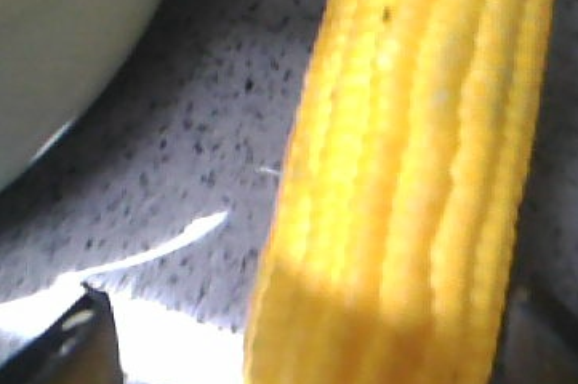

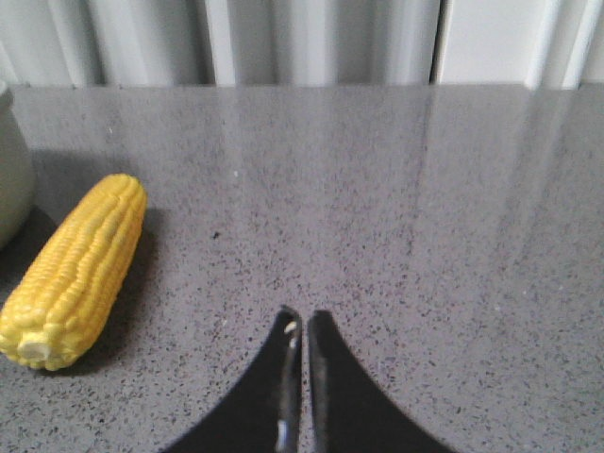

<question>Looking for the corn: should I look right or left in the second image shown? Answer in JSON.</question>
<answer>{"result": "left"}</answer>
